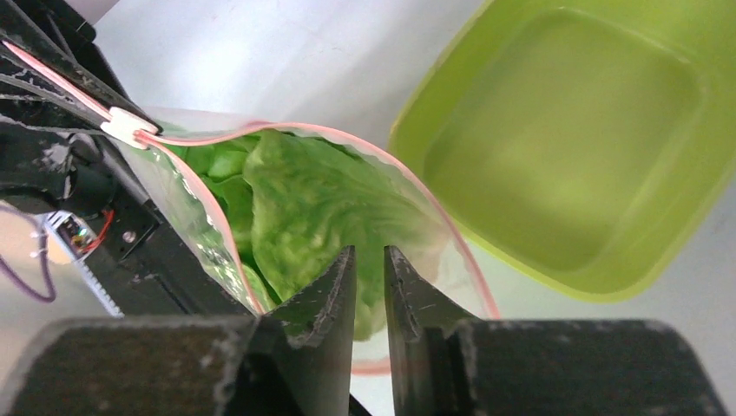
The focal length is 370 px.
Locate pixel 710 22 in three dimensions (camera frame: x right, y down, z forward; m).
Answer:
(0.356, -0.197, 0.389)

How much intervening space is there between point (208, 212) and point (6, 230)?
0.577 m

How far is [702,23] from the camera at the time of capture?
1.292ft

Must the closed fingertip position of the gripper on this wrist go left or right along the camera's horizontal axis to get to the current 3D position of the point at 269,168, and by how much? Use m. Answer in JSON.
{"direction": "left", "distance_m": 0.046}

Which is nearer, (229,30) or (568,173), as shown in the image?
(568,173)

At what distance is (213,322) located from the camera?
35 millimetres

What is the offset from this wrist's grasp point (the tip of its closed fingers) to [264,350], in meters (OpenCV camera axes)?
(-0.010, -0.003, -0.114)

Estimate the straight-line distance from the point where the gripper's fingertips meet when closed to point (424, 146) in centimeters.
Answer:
31.5

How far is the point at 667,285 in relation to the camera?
37.5cm

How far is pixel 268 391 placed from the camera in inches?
1.49

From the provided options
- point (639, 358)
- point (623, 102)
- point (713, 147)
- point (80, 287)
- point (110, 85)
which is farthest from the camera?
point (80, 287)

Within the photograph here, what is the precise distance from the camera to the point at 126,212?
0.488m

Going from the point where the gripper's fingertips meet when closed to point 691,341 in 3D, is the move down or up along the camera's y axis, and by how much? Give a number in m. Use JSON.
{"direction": "down", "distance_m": 0.111}

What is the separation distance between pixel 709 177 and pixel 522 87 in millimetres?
208

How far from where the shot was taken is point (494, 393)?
32 millimetres

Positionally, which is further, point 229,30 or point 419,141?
point 229,30

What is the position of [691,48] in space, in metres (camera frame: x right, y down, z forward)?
(0.359, -0.181, 0.415)

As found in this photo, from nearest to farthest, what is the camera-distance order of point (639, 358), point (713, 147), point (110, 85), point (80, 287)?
point (639, 358) < point (110, 85) < point (713, 147) < point (80, 287)

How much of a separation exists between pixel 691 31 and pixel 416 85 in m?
0.305

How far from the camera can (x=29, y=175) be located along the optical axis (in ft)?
1.241

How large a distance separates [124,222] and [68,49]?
364 millimetres

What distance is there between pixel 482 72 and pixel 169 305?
478mm

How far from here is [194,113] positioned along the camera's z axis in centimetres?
52.3

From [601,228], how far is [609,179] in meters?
0.057

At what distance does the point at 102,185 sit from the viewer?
18.70 inches

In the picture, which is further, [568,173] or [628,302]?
[568,173]

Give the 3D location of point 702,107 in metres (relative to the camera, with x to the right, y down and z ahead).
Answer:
(0.363, -0.113, 0.405)
